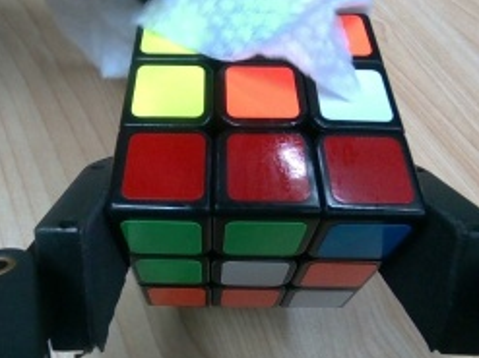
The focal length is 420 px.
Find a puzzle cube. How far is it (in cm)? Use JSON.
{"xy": [260, 198], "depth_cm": 6.5}
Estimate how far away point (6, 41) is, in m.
0.180
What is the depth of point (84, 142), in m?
0.160
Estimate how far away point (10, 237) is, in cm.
13.8
